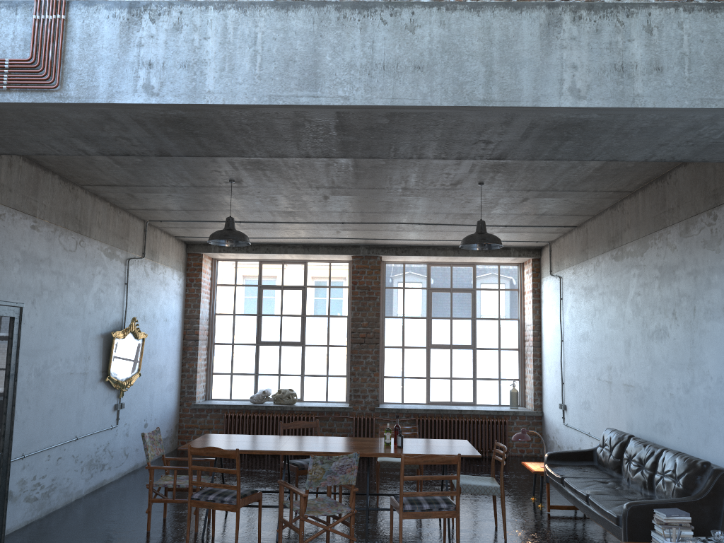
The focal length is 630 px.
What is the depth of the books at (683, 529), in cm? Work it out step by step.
Edges: (654, 530), (693, 532)
Physical span: about 29.6 cm
Apparent span = sqrt((693 - 654)^2 + (532 - 530)^2) = 39 px
Distance = focal length * physical span / apparent span = 630 * 29.6 / 39 = 478.2 cm
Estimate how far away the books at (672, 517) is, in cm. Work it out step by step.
Edges: (654, 515), (691, 518)
Physical span: about 28.8 cm
Apparent span = sqrt((691 - 654)^2 + (518 - 515)^2) = 37 px
Distance = focal length * physical span / apparent span = 630 * 28.8 / 37 = 490.4 cm
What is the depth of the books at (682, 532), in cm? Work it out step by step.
Edges: (651, 532), (692, 536)
Physical span: about 31.6 cm
Apparent span = sqrt((692 - 651)^2 + (536 - 532)^2) = 41 px
Distance = focal length * physical span / apparent span = 630 * 31.6 / 41 = 485.6 cm
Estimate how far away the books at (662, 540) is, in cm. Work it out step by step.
Edges: (651, 536), (692, 536)
Physical span: about 31.9 cm
Apparent span = 692 - 651 = 41 px
Distance = focal length * physical span / apparent span = 630 * 31.9 / 41 = 490.2 cm
